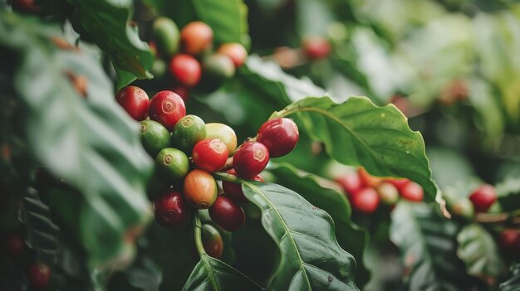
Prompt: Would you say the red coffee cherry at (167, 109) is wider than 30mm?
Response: Nope

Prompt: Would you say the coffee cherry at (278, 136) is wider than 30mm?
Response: Nope

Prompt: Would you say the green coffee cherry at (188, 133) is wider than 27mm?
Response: Nope

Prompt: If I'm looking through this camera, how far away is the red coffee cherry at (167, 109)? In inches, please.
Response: 8.7in

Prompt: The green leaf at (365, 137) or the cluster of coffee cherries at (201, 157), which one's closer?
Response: The cluster of coffee cherries

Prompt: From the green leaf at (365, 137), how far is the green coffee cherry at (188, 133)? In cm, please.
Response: 7.2cm

